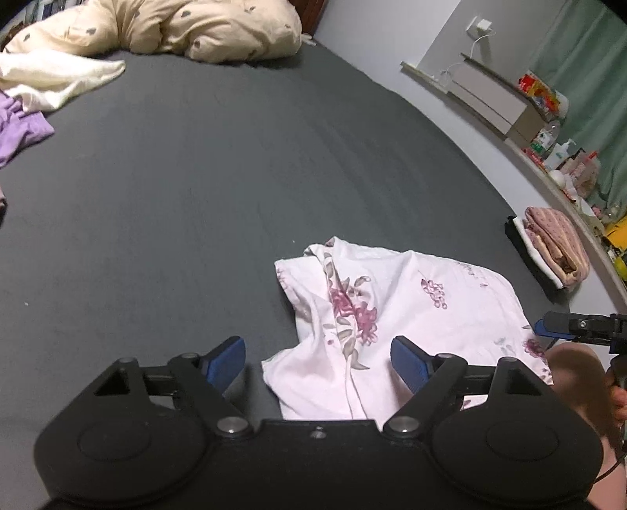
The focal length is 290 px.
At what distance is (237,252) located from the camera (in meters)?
0.227

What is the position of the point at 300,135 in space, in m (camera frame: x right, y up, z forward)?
(-0.027, 0.199, 0.407)

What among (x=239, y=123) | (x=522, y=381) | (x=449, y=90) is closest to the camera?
(x=522, y=381)

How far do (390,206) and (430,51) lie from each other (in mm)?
937

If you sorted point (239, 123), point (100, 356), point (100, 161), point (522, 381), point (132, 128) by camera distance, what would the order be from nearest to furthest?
point (522, 381), point (100, 356), point (100, 161), point (132, 128), point (239, 123)

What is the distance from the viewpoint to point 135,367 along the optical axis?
0.255 feet

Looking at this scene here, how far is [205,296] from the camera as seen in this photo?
0.627 feet

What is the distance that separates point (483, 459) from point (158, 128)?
0.396 meters

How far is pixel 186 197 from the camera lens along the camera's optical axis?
0.240 meters

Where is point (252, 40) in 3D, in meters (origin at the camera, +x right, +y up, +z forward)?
(-0.151, 0.525, 0.507)

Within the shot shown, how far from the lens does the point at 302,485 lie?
4.2 cm

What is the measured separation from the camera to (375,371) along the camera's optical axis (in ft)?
0.509

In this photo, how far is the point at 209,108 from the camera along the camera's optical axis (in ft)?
1.186

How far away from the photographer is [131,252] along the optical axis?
0.600 ft

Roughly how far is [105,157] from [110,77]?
0.269 m

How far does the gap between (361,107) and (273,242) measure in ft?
1.893

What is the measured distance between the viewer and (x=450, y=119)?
2.679 ft

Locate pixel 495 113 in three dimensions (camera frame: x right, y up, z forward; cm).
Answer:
(50.5, 44.5, 63.5)

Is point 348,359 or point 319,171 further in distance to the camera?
point 319,171

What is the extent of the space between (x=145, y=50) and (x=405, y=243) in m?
0.700

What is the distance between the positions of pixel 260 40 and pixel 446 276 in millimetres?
664

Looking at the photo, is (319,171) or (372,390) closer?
(372,390)

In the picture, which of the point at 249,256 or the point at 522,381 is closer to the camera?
the point at 522,381
